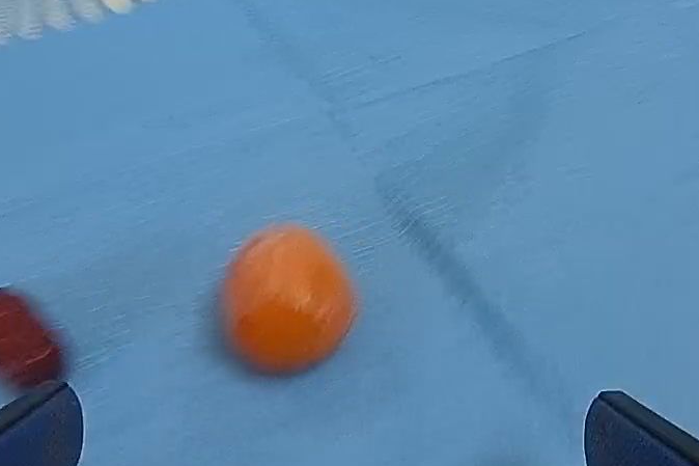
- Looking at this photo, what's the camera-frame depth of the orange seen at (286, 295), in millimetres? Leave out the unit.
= 190
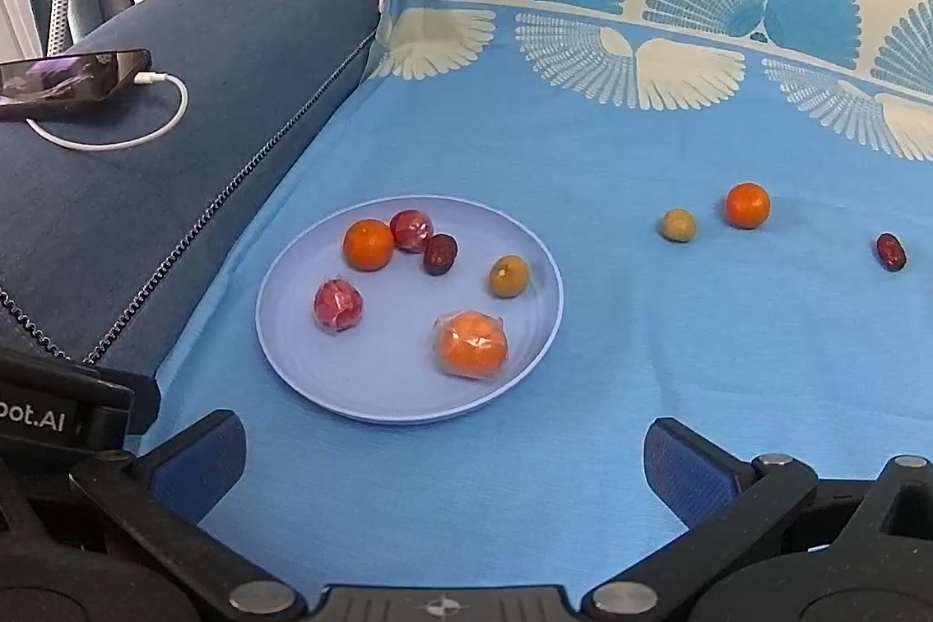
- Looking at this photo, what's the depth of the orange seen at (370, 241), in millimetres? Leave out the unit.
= 438
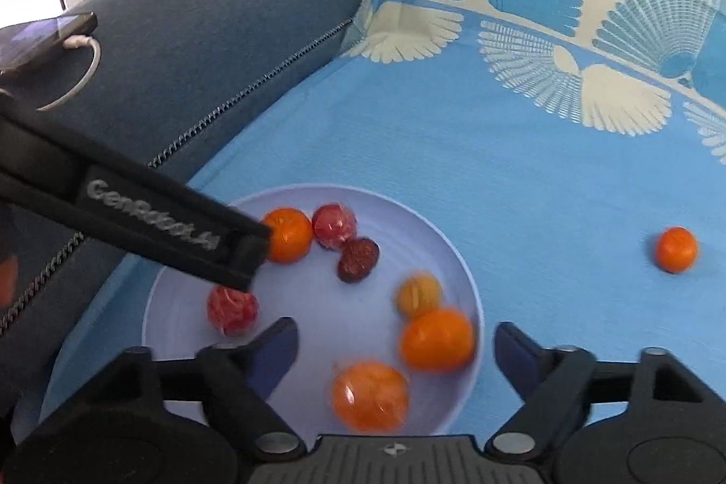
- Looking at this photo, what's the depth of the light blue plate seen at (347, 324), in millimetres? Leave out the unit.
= 239
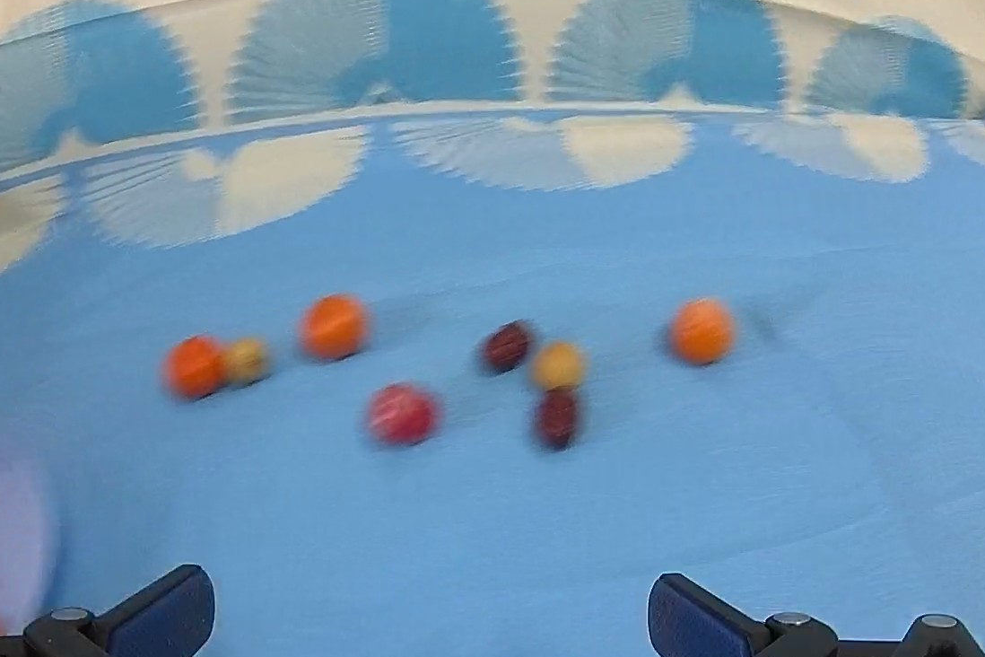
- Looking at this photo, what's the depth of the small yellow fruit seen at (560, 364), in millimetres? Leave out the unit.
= 341
